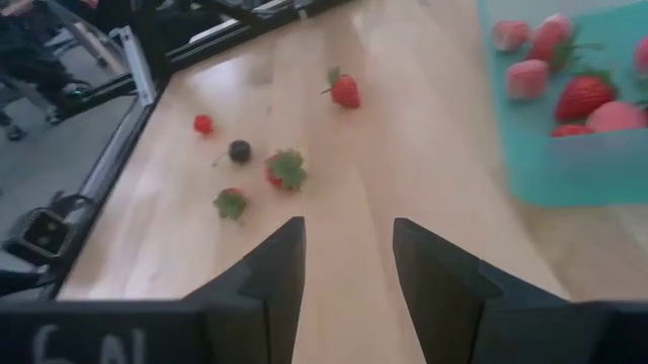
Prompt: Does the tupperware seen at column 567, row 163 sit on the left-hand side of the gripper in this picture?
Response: Nope

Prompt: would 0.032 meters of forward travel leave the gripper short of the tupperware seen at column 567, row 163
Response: Yep

